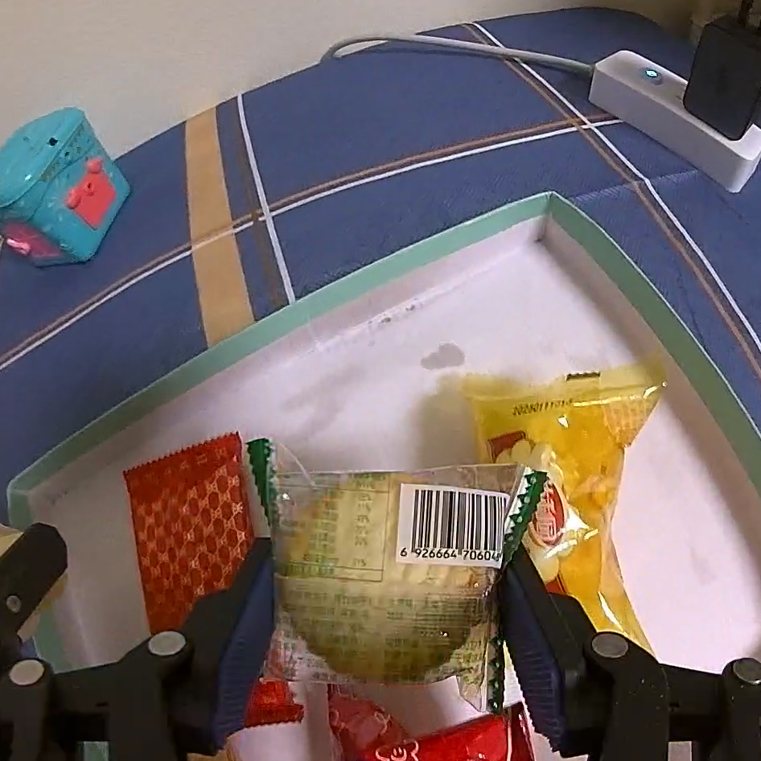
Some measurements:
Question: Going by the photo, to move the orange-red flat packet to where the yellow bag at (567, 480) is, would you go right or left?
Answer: right

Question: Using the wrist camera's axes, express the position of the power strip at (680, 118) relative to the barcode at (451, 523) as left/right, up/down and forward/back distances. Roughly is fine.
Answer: 0.16m to the right, 0.20m up, 0.10m forward

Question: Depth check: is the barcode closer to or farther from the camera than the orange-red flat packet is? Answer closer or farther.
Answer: closer

